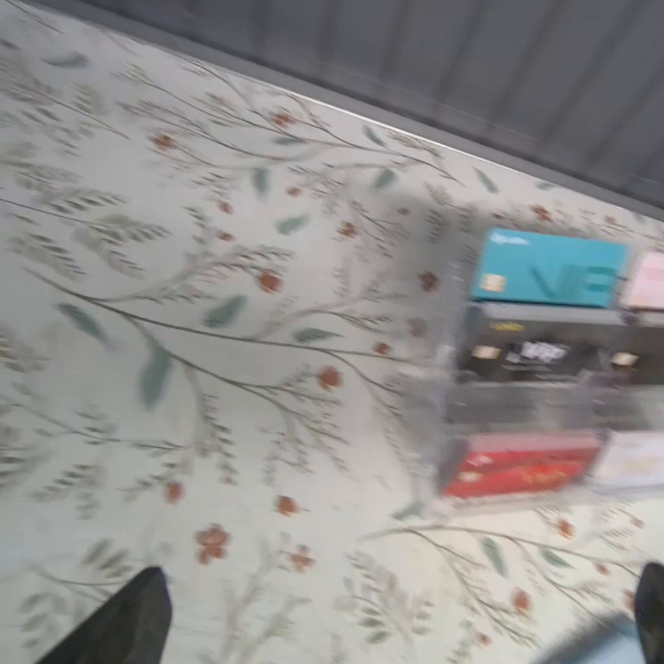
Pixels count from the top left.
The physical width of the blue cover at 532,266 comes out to 3.4 centimetres.
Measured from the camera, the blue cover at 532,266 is 23.9 centimetres away.
